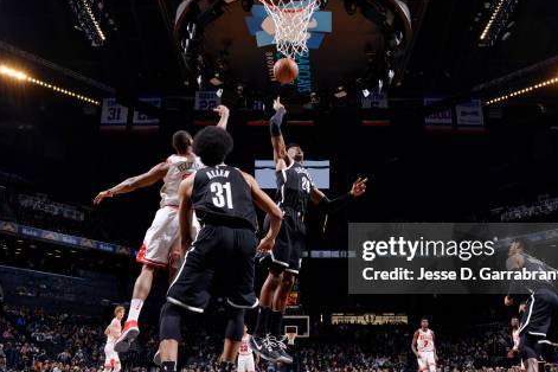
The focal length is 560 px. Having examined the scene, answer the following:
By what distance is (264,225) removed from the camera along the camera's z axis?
20.3ft

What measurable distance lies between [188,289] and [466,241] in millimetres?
24088

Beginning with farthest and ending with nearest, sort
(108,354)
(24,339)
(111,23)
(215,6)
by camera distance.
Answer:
(24,339), (111,23), (108,354), (215,6)

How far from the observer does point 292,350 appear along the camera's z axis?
23886 mm

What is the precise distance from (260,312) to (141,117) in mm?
17942

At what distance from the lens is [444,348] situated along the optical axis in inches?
1017

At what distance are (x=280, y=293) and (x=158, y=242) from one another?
6.04 ft

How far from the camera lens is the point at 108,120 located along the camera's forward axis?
22.6 metres

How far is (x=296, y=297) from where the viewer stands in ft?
82.1

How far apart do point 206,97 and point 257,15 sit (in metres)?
12.5

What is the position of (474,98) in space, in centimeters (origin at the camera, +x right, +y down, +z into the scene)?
(766, -341, 2164)

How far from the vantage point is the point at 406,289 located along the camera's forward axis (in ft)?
89.5

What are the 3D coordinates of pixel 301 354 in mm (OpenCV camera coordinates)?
(1030, 7716, 25503)

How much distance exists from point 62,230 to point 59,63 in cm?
841

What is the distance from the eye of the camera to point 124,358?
22.0m

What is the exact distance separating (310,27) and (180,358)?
18.2 m

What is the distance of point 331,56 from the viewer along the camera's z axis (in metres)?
9.87

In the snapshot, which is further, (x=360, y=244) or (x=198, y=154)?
(x=360, y=244)

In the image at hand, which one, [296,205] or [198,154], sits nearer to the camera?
[198,154]

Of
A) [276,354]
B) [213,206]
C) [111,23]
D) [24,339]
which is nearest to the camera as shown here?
[213,206]

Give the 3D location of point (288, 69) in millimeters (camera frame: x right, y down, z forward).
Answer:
(115, -1415, 6705)

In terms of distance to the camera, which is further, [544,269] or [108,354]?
[108,354]

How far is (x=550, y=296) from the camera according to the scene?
6493 mm
